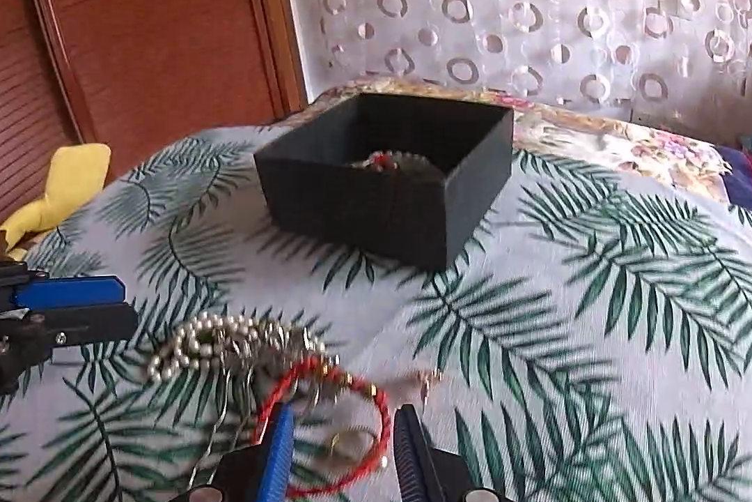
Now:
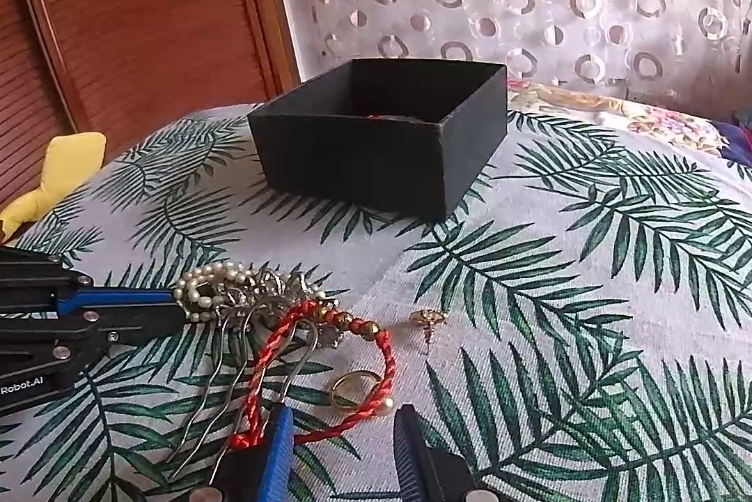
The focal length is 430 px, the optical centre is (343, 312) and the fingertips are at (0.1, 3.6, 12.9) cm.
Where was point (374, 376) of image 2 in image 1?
[371, 434]
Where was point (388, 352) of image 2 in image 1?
[385, 412]
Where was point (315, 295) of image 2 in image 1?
[316, 350]
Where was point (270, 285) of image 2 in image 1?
[273, 337]
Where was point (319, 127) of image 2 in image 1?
[326, 173]
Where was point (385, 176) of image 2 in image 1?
[389, 225]
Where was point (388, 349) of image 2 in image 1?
[385, 409]
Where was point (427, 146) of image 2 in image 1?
[432, 200]
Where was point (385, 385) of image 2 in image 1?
[381, 446]
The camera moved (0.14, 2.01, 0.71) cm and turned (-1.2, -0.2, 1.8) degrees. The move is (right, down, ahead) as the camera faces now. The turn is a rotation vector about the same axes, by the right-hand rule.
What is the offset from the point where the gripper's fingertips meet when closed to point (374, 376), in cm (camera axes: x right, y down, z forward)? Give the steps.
In image 1: (371, 434)
Lens distortion: small
With the camera's turn undone = (371, 434) rotated by (1.2, 0.2, -1.8) degrees = (376, 423)
Parallax in y = 423 - 376 = 47 px
Pixels from centre = 423 - 312 = 111 px
Depth = (focal length * move down - pixels from centre * move ahead) / parallax = (430 * 2.01 - 111 * 0.71) / 47 = (864.3 - 78.81) / 47 = 785.49 / 47 = 16.7 cm
Right of the camera = (x - centre x) * depth / focal length = (374 - 343) * 16.7 / 430 = 1.2 cm
Down from the camera = (y - centre y) * depth / focal length = (376 - 312) * 16.7 / 430 = 2.5 cm
Offset = (right, down, depth) - fingertips = (1.2, 2.5, 16.7) - (0.1, 3.6, 12.9) = (1.1, -1.1, 3.8) cm
Would the fingertips close on that exact spot? no
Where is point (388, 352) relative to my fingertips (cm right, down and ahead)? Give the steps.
In image 1: (385, 412)
Lens distortion: small
With the camera's turn undone = (385, 412) rotated by (1.2, 0.2, -1.8) degrees = (389, 401)
Parallax in y = 401 - 352 = 49 px
Pixels from centre = 401 - 312 = 89 px
Depth = (focal length * move down - pixels from centre * move ahead) / parallax = (430 * 2.01 - 89 * 0.71) / 49 = (864.3 - 63.19) / 49 = 801.11 / 49 = 16.3 cm
Right of the camera = (x - centre x) * depth / focal length = (388 - 343) * 16.3 / 430 = 1.7 cm
Down from the camera = (y - centre y) * depth / focal length = (352 - 312) * 16.3 / 430 = 1.5 cm
Offset = (right, down, depth) - fingertips = (1.7, 1.5, 16.3) - (0.1, 3.6, 12.9) = (1.6, -2.1, 3.4) cm
Would the fingertips close on that exact spot? no
